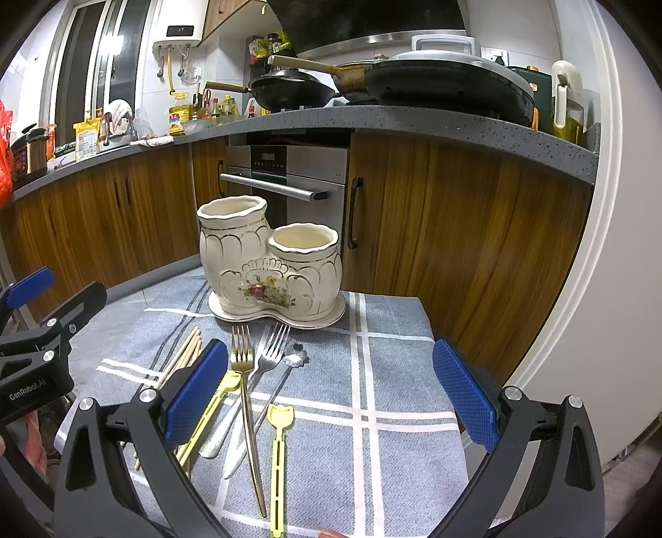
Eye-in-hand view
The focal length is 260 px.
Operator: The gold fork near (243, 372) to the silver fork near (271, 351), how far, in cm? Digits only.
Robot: 4.4
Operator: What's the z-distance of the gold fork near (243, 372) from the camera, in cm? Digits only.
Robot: 25.4
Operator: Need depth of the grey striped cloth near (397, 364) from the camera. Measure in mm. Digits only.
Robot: 276
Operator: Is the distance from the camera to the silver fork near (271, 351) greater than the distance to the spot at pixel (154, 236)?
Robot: No
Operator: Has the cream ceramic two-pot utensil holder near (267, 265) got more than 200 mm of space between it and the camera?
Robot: Yes
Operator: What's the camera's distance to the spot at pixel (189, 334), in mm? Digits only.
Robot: 293
